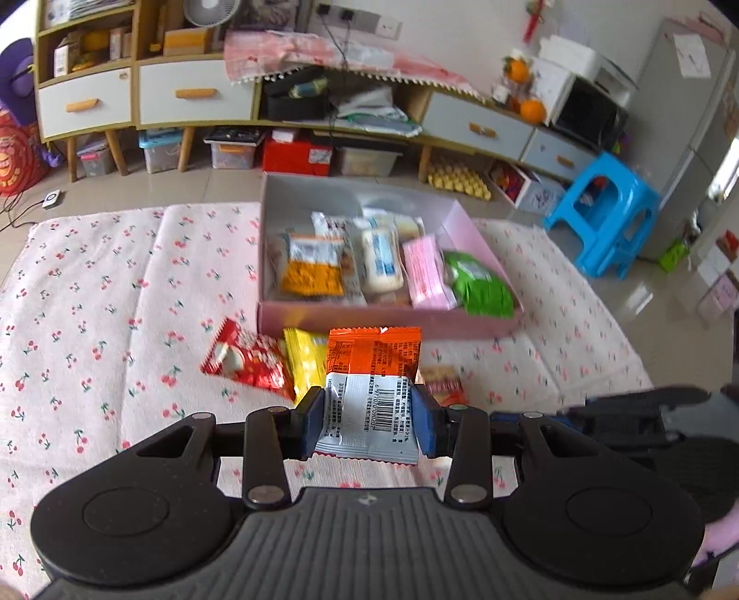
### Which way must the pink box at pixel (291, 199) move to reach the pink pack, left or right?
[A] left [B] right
B

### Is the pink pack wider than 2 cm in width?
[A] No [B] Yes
B

